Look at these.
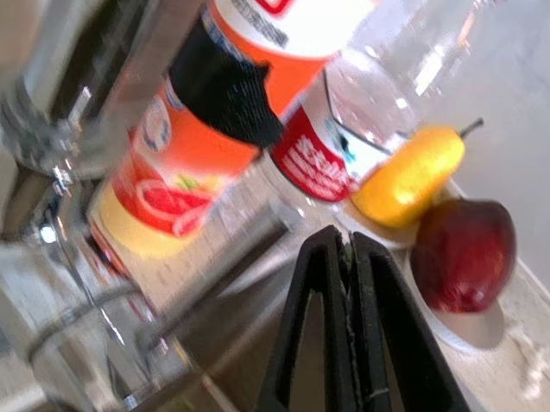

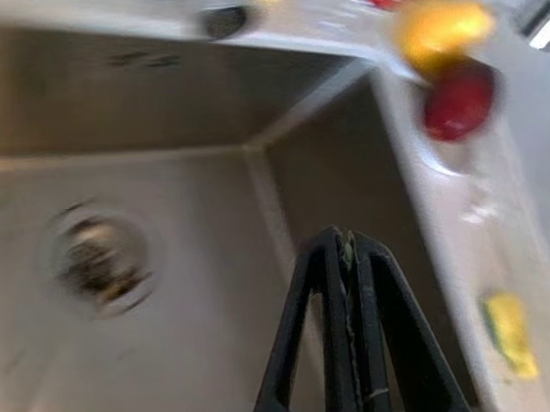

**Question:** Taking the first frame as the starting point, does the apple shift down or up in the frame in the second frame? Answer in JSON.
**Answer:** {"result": "up"}

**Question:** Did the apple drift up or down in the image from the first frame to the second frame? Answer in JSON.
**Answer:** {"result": "up"}

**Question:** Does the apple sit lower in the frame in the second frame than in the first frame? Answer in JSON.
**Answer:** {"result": "no"}

